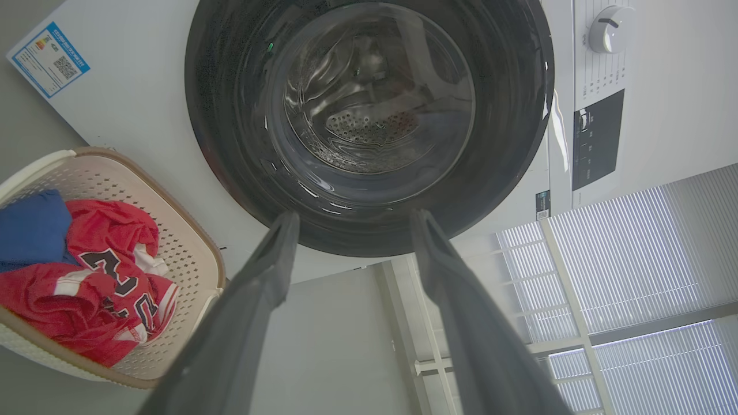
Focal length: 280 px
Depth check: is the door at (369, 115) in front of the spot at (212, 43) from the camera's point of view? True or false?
False

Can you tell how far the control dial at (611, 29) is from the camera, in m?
~0.337 m

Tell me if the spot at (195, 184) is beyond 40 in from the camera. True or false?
False

